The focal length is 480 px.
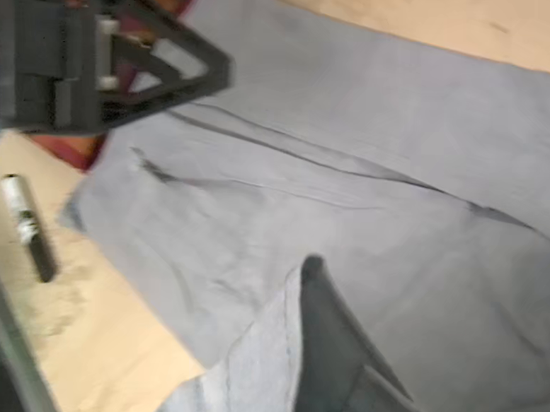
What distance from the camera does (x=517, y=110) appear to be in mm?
267

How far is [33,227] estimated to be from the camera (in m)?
0.45

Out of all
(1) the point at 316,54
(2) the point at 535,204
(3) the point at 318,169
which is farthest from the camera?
(1) the point at 316,54

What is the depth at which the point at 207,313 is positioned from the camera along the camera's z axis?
30.8cm

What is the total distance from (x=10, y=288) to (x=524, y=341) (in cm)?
42.6

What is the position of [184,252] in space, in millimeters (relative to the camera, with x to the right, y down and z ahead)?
(-63, 31, 334)

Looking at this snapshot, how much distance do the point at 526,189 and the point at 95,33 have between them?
0.21 metres

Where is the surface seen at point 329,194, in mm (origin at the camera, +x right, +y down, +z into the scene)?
(35, -7, 306)

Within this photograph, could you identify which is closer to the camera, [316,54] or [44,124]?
[44,124]

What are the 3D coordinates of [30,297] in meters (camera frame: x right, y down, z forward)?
(-0.219, 0.077, 0.427)

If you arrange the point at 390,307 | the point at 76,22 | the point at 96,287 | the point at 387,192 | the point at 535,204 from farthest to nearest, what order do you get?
1. the point at 96,287
2. the point at 387,192
3. the point at 390,307
4. the point at 535,204
5. the point at 76,22

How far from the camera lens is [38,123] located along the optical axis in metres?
0.19

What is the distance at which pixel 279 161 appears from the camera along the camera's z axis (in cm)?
33.7

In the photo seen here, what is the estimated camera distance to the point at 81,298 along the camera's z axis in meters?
0.40

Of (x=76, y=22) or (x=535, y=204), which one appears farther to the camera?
(x=535, y=204)

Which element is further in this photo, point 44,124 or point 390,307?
point 390,307

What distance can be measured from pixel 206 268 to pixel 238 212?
42 millimetres

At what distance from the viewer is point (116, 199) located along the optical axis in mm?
373

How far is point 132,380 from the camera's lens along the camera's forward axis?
339mm

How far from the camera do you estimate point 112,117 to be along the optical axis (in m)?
0.20

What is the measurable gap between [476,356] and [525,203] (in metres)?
0.07

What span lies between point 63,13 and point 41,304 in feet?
0.99

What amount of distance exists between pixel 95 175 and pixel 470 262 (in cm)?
30.1
